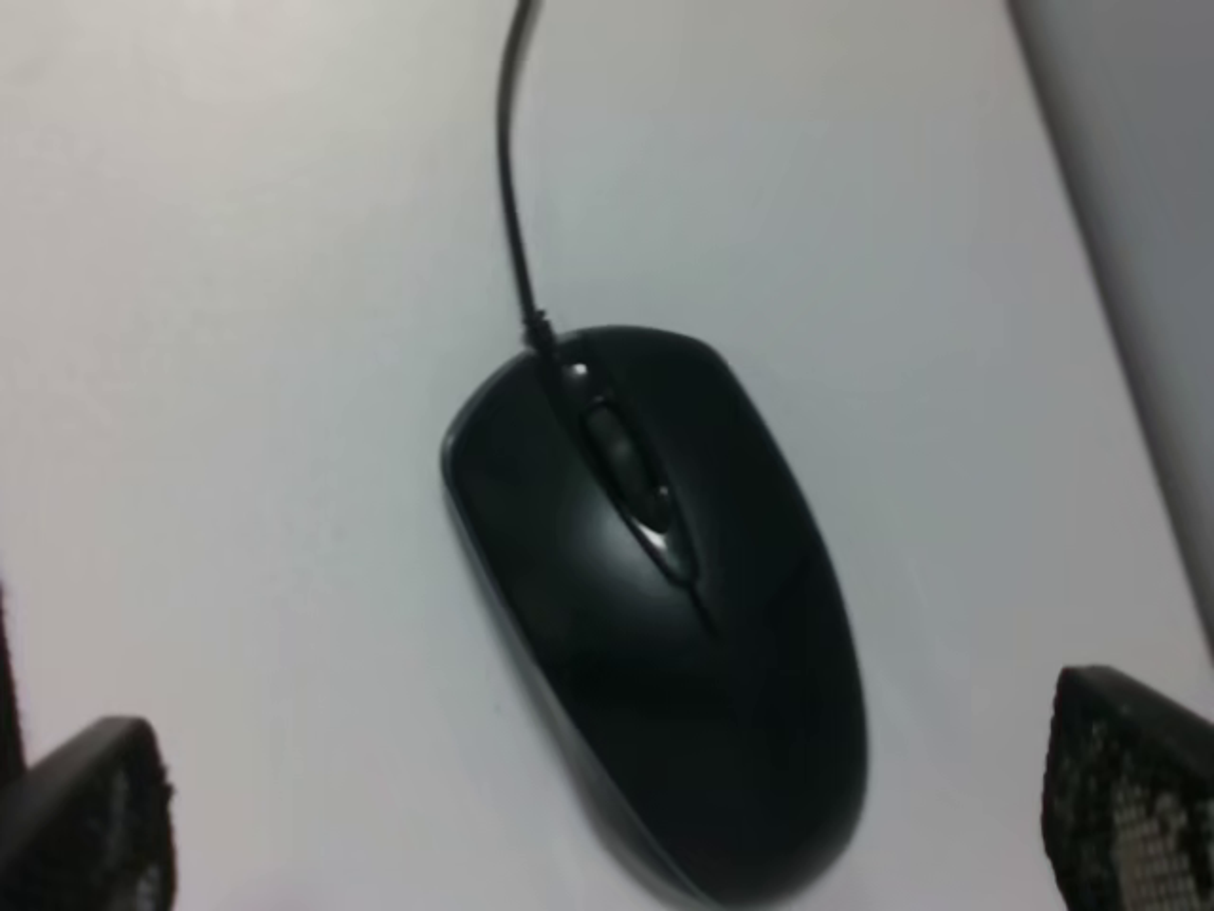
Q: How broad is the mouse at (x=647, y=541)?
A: roughly 5.6 centimeters
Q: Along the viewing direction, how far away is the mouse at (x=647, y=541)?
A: roughly 19.5 centimeters
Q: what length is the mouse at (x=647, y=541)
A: roughly 10.9 centimeters
